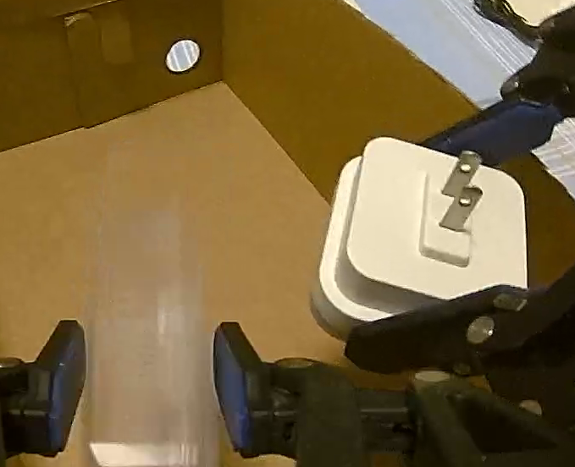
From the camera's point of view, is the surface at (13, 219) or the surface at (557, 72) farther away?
surface at (13, 219)
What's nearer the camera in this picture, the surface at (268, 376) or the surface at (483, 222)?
surface at (268, 376)
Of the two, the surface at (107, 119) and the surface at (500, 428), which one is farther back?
surface at (107, 119)
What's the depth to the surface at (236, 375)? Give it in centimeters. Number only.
11.7
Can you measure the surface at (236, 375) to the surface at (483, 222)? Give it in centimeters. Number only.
9.7
